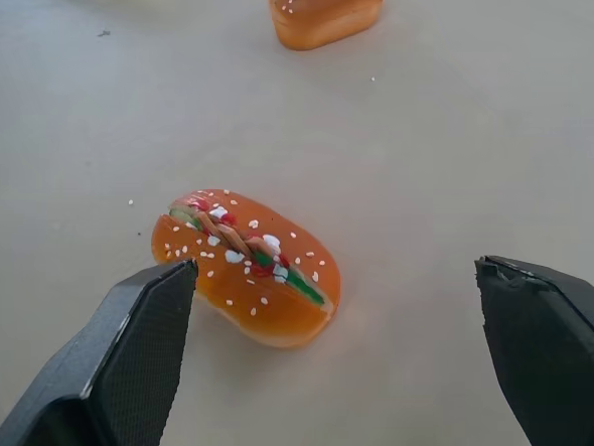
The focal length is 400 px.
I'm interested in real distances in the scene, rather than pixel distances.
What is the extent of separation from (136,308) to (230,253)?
0.254 feet

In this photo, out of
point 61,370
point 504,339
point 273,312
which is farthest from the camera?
point 273,312

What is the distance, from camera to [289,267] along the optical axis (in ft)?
0.472

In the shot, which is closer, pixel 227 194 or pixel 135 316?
pixel 135 316

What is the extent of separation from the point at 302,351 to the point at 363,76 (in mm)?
180

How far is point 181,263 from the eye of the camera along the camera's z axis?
0.315 ft

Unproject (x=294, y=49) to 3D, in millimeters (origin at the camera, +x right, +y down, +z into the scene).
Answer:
(-2, -117, 269)

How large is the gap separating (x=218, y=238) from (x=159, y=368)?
2.98 inches

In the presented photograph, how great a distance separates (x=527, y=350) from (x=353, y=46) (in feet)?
0.802

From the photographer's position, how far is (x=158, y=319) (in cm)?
7.6

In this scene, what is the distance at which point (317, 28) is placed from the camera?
0.826ft

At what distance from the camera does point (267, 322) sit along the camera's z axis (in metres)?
0.142

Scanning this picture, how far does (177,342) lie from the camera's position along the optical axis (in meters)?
0.089

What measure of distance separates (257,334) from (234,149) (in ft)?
0.389

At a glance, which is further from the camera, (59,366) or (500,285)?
(500,285)

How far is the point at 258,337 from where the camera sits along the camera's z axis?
0.474 feet

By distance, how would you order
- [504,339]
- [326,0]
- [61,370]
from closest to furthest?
[61,370] < [504,339] < [326,0]

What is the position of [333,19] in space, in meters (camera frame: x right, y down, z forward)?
(0.023, -0.129, 0.252)

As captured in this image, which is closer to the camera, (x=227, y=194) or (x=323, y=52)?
(x=227, y=194)

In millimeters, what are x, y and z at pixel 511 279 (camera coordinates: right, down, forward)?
(46, 12, 84)

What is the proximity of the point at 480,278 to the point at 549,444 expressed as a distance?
0.039 meters

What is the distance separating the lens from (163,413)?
7.9 cm

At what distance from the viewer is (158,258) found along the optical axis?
163 millimetres
